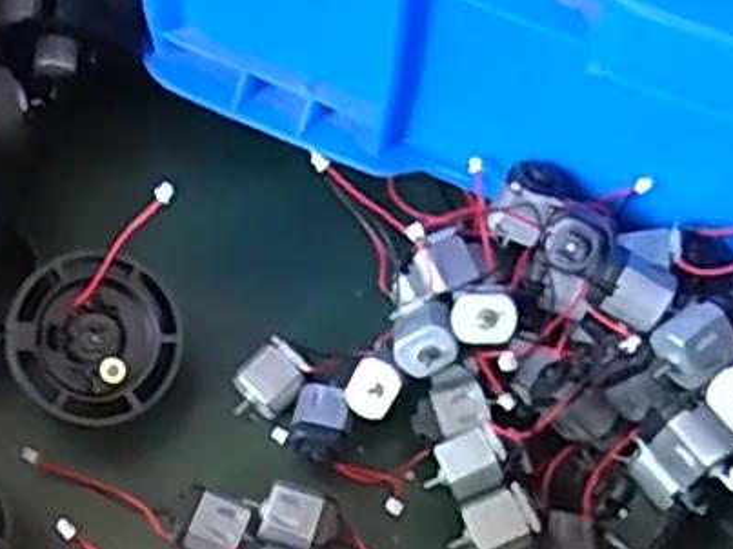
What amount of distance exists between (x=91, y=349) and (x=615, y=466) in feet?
0.531

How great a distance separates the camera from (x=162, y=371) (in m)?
0.346

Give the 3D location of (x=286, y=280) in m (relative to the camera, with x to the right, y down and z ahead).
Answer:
(-0.029, 0.003, 0.391)

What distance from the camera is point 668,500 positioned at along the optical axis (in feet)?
1.033

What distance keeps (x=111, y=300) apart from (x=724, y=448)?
186mm

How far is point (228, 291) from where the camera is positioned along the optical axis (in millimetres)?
394

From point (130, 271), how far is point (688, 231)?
16.6cm

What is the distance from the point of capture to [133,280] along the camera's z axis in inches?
13.51

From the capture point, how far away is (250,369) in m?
0.356

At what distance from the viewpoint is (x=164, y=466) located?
377mm

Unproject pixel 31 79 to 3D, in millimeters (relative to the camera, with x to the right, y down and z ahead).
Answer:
(-113, -65, 373)

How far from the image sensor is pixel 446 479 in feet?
1.077

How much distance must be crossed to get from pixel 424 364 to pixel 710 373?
3.19 inches

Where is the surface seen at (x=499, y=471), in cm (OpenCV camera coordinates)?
(3.8, 5.8, 32.6)

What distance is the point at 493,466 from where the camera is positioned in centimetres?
32.6

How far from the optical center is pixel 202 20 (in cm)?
37.9
